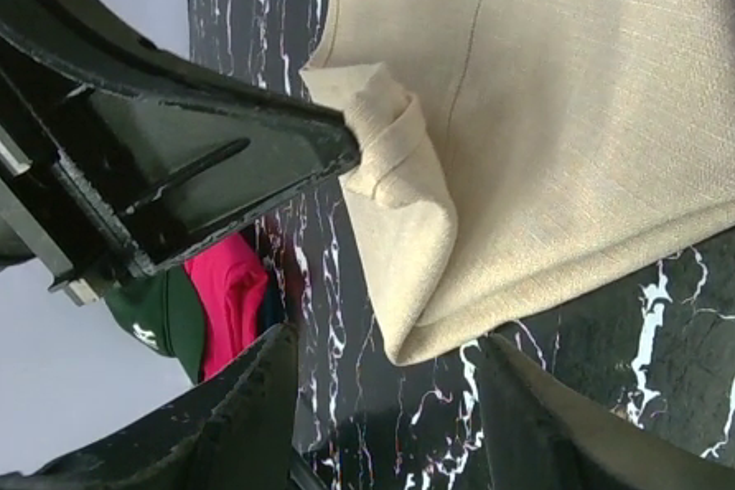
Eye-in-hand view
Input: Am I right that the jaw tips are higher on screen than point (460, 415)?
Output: Yes
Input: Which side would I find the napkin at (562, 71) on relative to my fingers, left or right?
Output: Right
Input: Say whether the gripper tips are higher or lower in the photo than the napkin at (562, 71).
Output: Lower
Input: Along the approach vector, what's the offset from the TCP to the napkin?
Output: 12.7 centimetres
